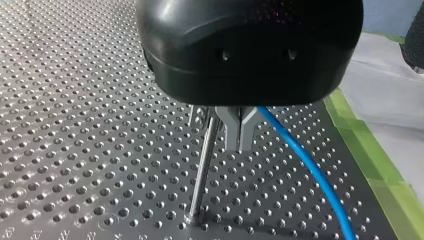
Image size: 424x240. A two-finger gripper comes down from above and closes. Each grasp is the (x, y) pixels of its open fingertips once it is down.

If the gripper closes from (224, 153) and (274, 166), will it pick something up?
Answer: No

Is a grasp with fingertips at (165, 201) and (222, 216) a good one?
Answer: No

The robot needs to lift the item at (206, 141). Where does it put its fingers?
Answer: [[179, 143], [229, 153]]

